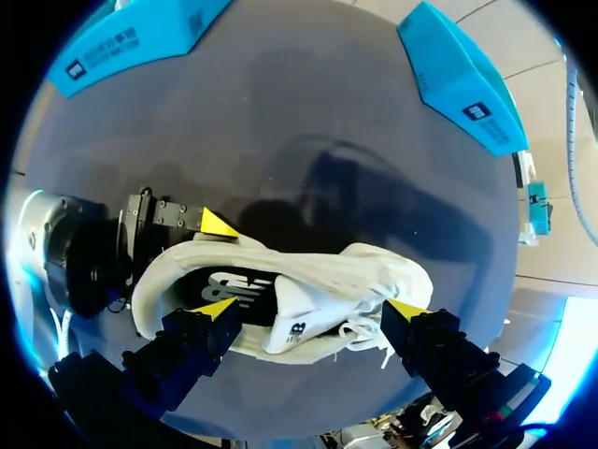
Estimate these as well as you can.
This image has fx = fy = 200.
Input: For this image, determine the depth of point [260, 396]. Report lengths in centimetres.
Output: 19.6 centimetres
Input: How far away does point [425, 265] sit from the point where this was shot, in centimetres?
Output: 26.6 centimetres
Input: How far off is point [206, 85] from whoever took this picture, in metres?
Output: 0.172 metres
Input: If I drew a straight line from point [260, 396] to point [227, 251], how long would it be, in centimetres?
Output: 23.4 centimetres
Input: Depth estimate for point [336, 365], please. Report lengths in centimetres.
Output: 22.6 centimetres
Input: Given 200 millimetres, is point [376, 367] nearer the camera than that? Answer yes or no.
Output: No
